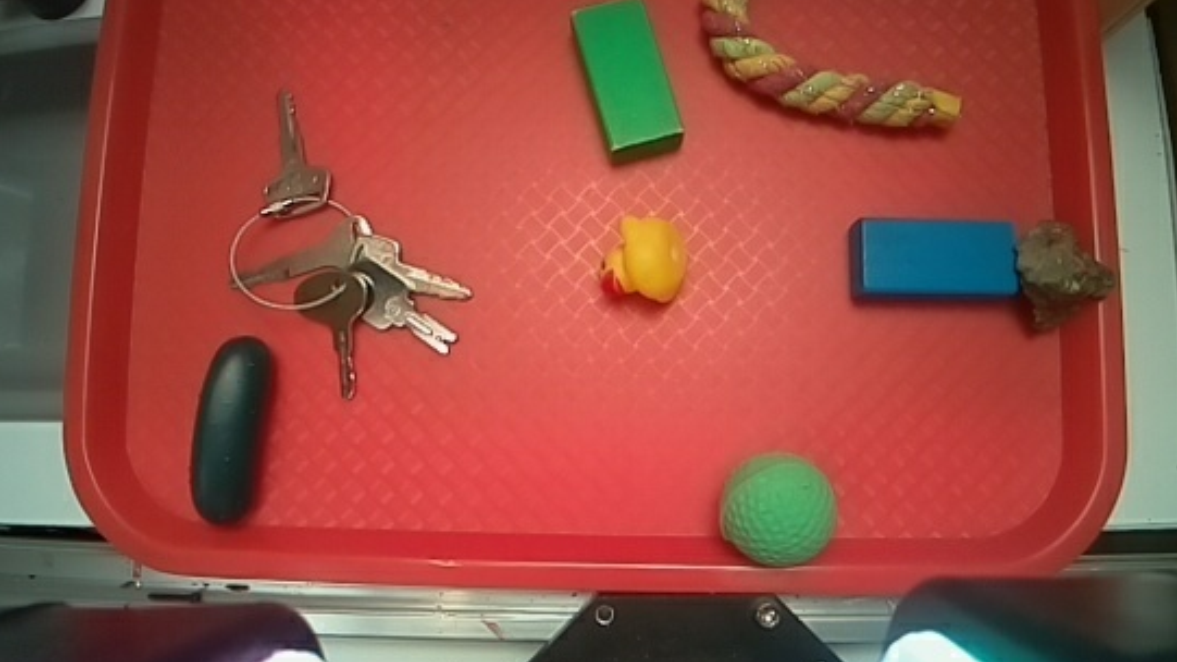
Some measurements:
Does the green ball at column 773, row 510 measure less than 2.7 centimeters from side to side? no
In the real world, how wide is the dark oval case at column 233, row 427? approximately 2.4 centimeters
Checking: how far is the blue block at column 938, row 262 from my camera right now? approximately 27.6 centimeters
Can you measure the green block at column 627, row 72 to the red tray at column 512, row 445? approximately 15.7 centimeters
How long is it, the dark oval case at column 233, row 427? approximately 7.3 centimeters
